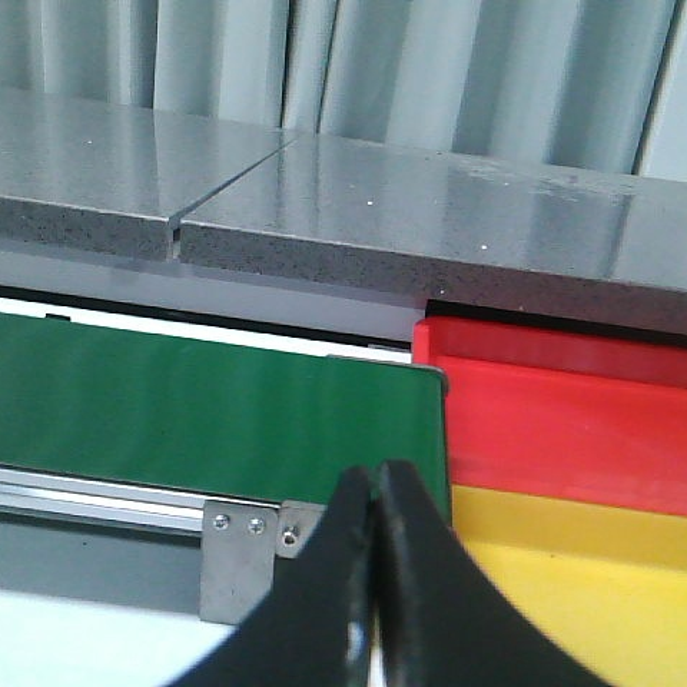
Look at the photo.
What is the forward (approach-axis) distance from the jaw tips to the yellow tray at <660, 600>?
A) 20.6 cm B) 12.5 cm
A

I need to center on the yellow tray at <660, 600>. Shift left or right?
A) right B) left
A

